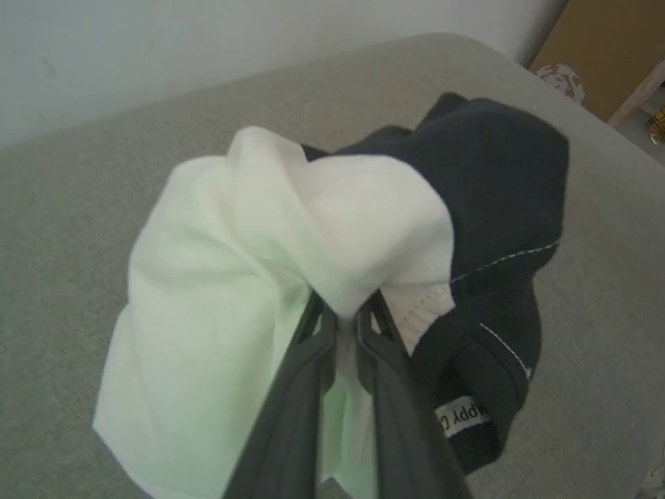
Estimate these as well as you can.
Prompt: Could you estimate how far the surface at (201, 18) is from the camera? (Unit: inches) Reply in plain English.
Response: The camera is separated from the surface at (201, 18) by 15.5 inches.

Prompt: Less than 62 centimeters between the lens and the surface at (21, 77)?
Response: yes

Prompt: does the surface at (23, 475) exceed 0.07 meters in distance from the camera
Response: yes

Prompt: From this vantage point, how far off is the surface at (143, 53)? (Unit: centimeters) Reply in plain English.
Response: From where the picture was taken, the surface at (143, 53) is about 39.3 centimeters away.

